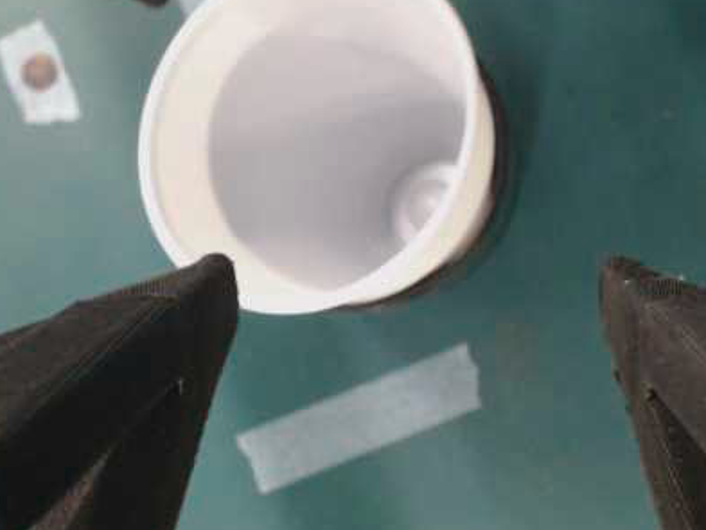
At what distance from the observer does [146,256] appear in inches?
13.43

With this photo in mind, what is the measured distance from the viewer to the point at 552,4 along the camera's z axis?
318mm

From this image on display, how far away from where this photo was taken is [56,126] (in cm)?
34.7

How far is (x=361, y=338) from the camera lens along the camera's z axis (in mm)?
329

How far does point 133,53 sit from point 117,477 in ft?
0.765

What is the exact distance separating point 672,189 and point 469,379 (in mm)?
76

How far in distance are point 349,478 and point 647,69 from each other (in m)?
0.140

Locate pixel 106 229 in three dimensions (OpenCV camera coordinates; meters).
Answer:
(-0.071, -0.010, 0.344)

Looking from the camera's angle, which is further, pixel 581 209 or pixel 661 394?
pixel 581 209

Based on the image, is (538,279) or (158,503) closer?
(158,503)

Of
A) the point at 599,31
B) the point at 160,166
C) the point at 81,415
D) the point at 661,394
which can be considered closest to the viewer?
the point at 81,415

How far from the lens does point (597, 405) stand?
0.316m

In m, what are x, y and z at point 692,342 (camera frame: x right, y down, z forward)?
(0.034, 0.008, 0.116)

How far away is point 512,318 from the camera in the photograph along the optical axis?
0.320 m

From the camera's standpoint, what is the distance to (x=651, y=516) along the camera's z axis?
31.3 cm

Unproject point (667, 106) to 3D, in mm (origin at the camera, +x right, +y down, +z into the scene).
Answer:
(85, -43, 312)

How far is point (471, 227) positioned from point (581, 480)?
0.103 meters

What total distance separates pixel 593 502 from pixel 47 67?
7.86 inches

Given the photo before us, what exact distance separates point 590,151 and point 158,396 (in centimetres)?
21.0

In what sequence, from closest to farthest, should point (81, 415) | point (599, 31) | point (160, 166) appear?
point (81, 415)
point (160, 166)
point (599, 31)

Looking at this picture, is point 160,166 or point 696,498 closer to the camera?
point 696,498

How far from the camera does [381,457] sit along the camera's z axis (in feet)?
1.074

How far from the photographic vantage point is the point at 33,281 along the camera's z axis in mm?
348
